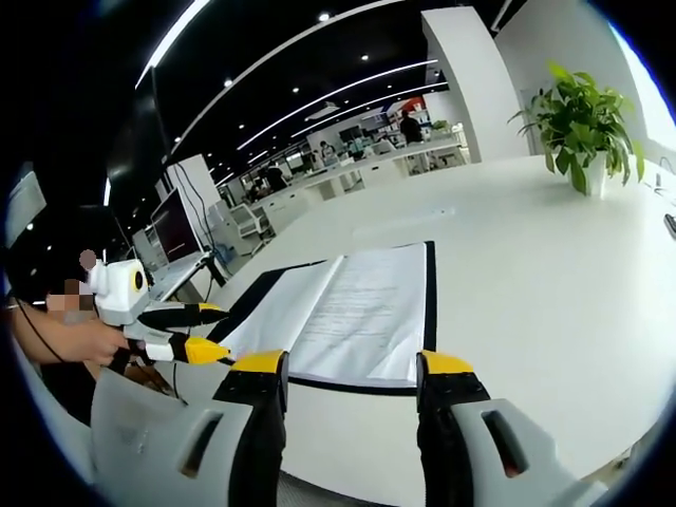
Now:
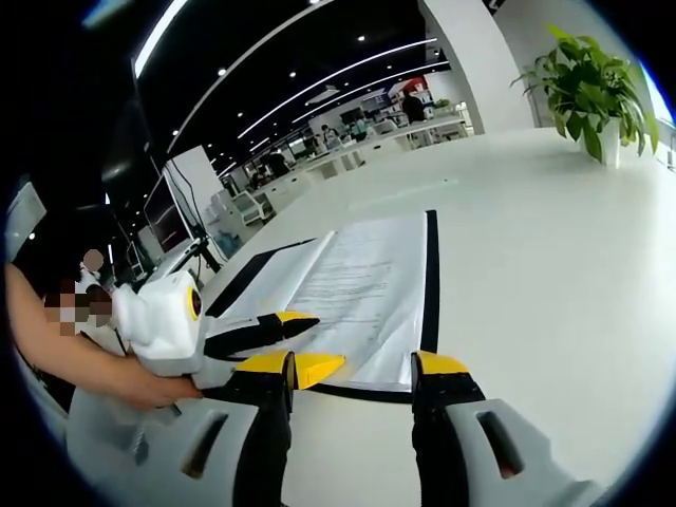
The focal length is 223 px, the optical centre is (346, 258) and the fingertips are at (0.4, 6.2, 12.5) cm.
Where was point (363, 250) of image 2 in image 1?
[372, 276]
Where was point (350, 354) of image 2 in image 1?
[363, 359]
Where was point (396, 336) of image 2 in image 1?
[403, 345]
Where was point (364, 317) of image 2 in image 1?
[375, 331]
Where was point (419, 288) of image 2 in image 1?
[421, 308]
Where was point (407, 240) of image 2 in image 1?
[410, 268]
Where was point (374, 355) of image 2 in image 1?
[385, 359]
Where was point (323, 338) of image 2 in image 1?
[341, 347]
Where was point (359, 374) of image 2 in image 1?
[372, 373]
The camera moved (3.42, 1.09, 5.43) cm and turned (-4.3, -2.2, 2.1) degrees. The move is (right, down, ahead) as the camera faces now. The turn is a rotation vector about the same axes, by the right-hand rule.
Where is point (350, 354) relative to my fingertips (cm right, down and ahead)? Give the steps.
In image 1: (363, 359)
Lens distortion: too large to triangulate
Estimated depth ≈ 18.9 cm
Right of the camera ≈ 0.3 cm
Down from the camera ≈ 8.7 cm
Offset = (right, down, depth) − fingertips = (0.3, 8.7, 18.9) − (0.4, 6.2, 12.5) = (-0.1, 2.5, 6.4) cm
Would closing now pinch that exact spot? no
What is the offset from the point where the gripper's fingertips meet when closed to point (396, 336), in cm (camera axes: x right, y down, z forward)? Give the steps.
In image 1: (403, 345)
Lens distortion: too large to triangulate
Estimated depth ≈ 18.4 cm
Right of the camera ≈ 4.4 cm
Down from the camera ≈ 6.8 cm
Offset = (right, down, depth) − fingertips = (4.4, 6.8, 18.4) − (0.4, 6.2, 12.5) = (4.0, 0.6, 5.9) cm
Would closing now pinch that exact spot? no
